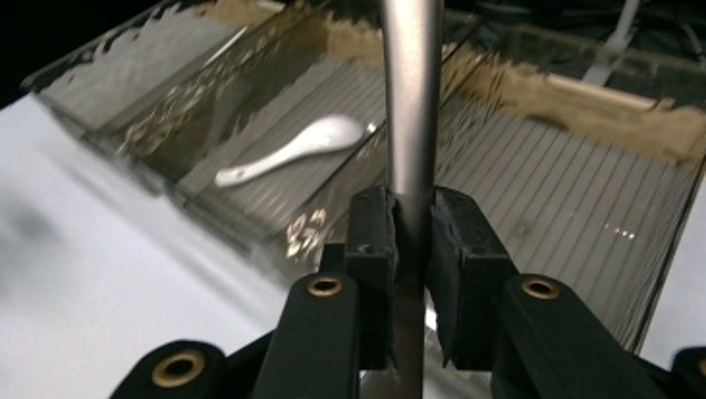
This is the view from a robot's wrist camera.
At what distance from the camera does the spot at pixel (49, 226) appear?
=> About 38.5 centimetres from the camera.
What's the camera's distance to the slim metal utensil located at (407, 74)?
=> The slim metal utensil located at (407, 74) sits about 7.9 centimetres away.
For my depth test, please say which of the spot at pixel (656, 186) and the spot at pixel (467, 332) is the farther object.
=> The spot at pixel (656, 186) is the more distant one.
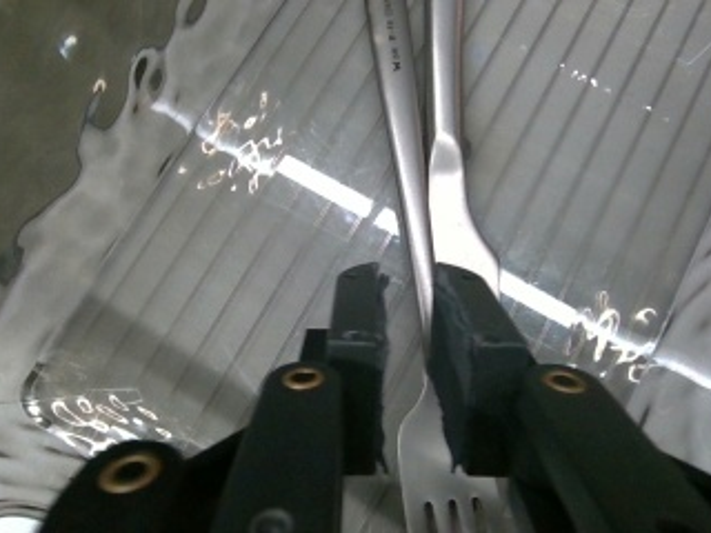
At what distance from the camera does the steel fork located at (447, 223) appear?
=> About 13.3 centimetres from the camera.
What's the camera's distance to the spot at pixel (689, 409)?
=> The spot at pixel (689, 409) sits about 10.9 centimetres away.
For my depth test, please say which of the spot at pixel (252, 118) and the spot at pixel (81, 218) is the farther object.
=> The spot at pixel (252, 118) is the more distant one.
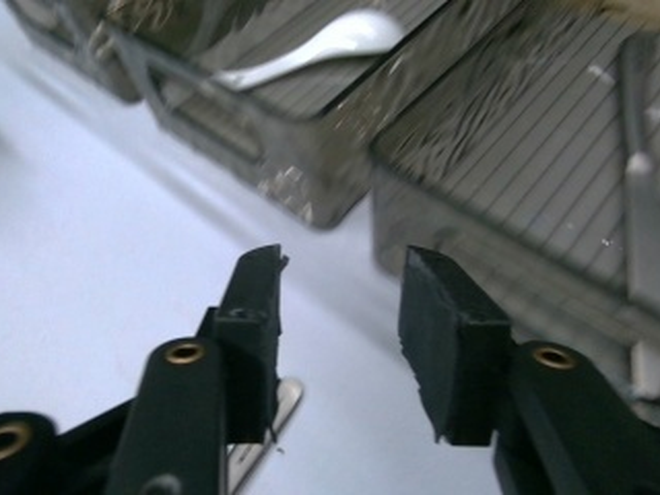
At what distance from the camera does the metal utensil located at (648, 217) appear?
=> About 21.9 centimetres from the camera.
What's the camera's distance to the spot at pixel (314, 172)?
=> The spot at pixel (314, 172) sits about 19.3 centimetres away.
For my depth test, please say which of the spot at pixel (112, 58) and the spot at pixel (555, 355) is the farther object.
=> The spot at pixel (112, 58) is the more distant one.
